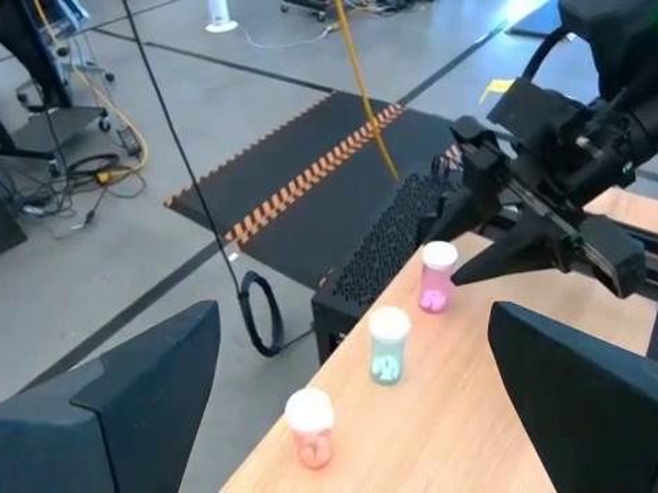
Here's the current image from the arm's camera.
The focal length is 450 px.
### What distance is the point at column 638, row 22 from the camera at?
25.3 cm.

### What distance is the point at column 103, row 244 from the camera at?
199.6 cm.

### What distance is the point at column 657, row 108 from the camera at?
28.8 cm.

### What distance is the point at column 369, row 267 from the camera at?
100.4 cm.

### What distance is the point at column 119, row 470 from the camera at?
6.3 cm.

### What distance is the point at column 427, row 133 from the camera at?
249.9 cm.

